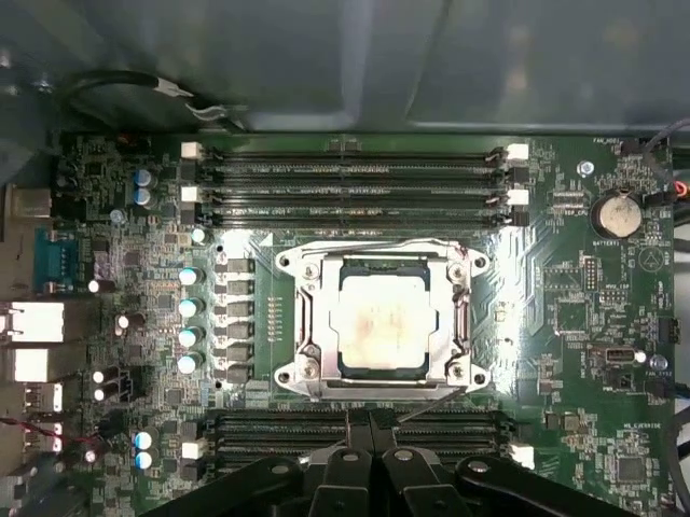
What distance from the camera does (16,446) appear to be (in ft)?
0.611

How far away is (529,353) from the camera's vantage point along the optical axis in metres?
0.207

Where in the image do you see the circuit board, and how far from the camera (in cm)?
(561, 322), 20.7 cm

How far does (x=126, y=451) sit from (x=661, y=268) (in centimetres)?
27.6

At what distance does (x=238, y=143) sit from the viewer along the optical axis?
20.7 centimetres

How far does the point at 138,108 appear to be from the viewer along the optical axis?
7.20 inches

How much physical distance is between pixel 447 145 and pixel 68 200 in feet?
0.592

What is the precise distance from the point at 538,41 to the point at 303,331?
5.79 inches

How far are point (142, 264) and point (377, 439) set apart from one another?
0.471 feet

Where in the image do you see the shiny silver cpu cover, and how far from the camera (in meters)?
(307, 322), 0.202 meters

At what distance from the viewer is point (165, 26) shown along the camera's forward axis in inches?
5.06

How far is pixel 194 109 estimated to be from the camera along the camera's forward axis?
184 millimetres

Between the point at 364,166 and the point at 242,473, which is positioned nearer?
the point at 242,473

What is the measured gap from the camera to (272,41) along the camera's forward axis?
5.34 inches

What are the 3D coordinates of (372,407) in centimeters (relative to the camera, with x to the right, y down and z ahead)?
(1.4, 6.9, 20.5)

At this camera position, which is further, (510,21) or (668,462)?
(668,462)

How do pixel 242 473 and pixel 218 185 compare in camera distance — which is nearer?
pixel 242 473

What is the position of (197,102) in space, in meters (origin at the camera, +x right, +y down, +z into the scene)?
(-0.062, -0.069, 0.184)

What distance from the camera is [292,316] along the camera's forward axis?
0.679 feet
